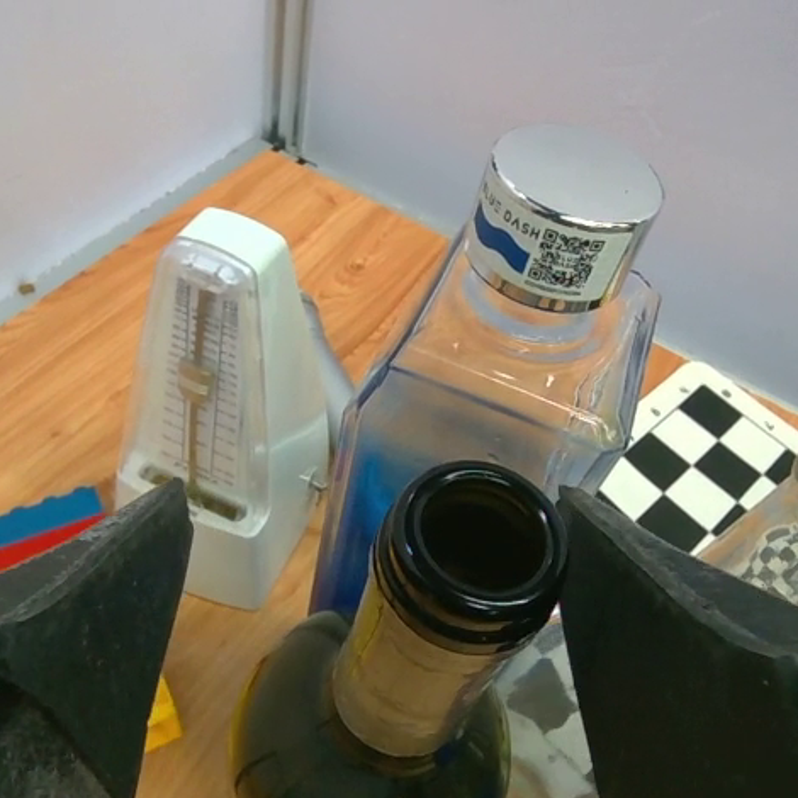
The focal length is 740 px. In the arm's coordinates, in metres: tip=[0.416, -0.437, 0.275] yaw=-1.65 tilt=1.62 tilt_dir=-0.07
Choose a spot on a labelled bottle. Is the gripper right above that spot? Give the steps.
Labelled bottle: at (505, 381)
Where the gripper would land: below the picture
Error right in the picture ≈ 0.024 m
Error up in the picture ≈ 0.015 m
Picture right, in the arm's axes = (cos(yaw), sin(yaw)) = (cos(-1.65), sin(-1.65)) = (-0.079, -0.997)
Picture up, in the arm's axes = (-sin(yaw), cos(yaw)) = (0.997, -0.079)
Move = error right × picture right + error up × picture up = 0.024 × (-0.079, -0.997) + 0.015 × (0.997, -0.079) = (0.013, -0.025) m
Goal = tip + move = (0.416, -0.437) + (0.013, -0.025) = (0.429, -0.462) m
Length of the move = √(0.013² + (-0.025)²) = 0.028 m
Lined up (within 0.02 m)? 0.028 ≥ 0.02, so no
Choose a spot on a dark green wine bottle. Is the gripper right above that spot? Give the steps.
Dark green wine bottle: at (370, 725)
Where the gripper would land: below the picture
Error right in the picture ≈ 0.002 m
Error up in the picture ≈ -0.039 m (measured parallel to the ground, though from here the point appears above the landing spot)
Picture right, in the arm's axes = (cos(yaw), sin(yaw)) = (cos(-1.65), sin(-1.65)) = (-0.079, -0.997)
Picture up, in the arm's axes = (-sin(yaw), cos(yaw)) = (0.997, -0.079)
Move = error right × picture right + error up × picture up = 0.002 × (-0.079, -0.997) + (-0.039) × (0.997, -0.079) = (-0.039, 0.001) m
Goal = tip + move = (0.416, -0.437) + (-0.039, 0.001) = (0.377, -0.436) m
Length of the move = √((-0.039)² + 0.001²) = 0.039 m
Lined up (within 0.02 m)? 0.039 ≥ 0.02, so no
